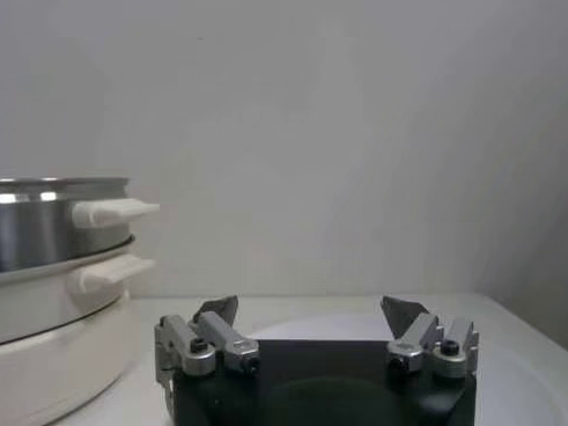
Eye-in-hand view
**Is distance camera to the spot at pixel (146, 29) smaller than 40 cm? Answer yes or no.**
no

